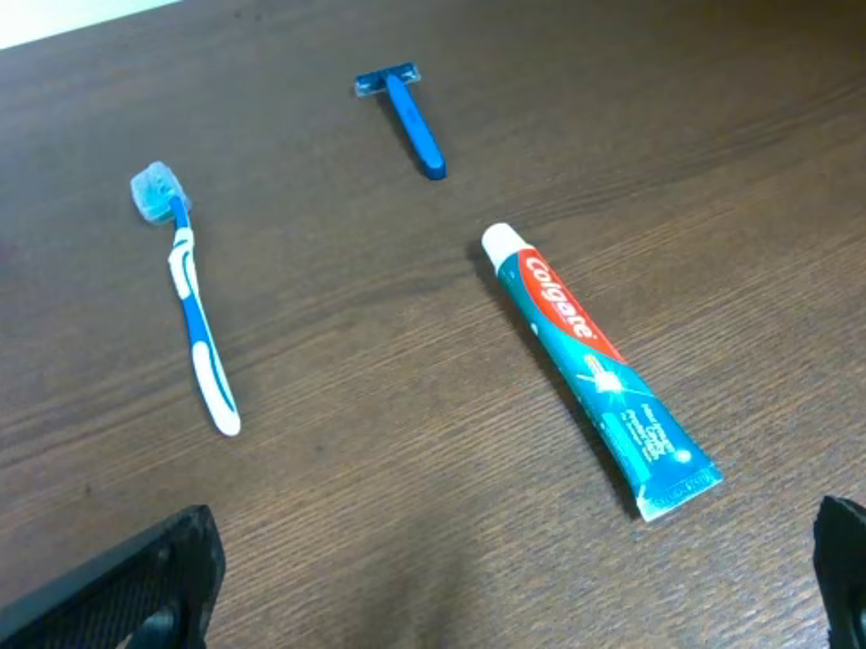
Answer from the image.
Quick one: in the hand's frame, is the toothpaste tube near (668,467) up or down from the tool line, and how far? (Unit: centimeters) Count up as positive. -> -6.3
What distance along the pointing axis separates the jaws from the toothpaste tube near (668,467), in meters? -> 0.097
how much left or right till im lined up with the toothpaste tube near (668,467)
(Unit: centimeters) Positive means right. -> 6.0
